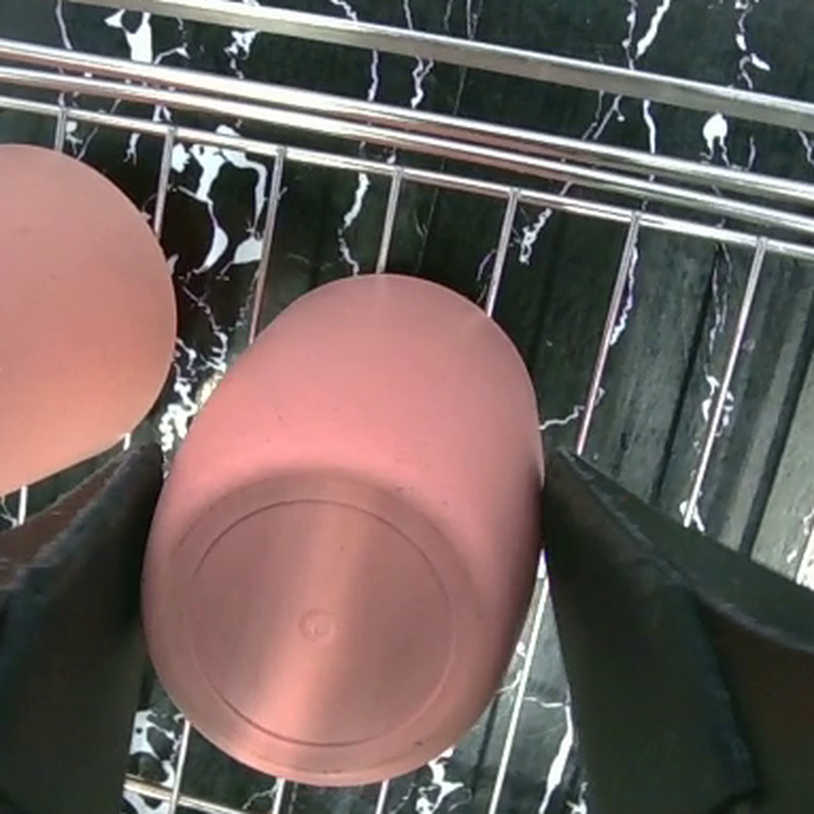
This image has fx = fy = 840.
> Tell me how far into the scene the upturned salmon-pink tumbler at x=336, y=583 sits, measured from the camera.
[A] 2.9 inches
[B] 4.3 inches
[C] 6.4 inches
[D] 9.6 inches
[B] 4.3 inches
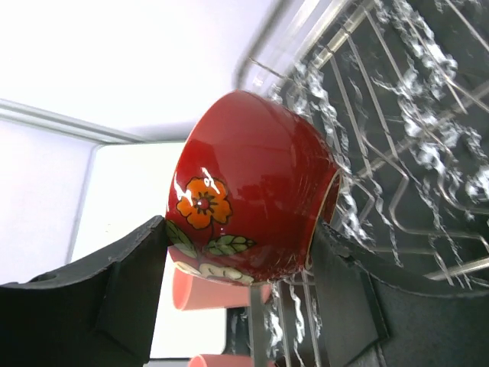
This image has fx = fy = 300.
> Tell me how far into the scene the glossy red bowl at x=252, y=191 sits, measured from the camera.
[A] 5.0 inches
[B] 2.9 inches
[A] 5.0 inches
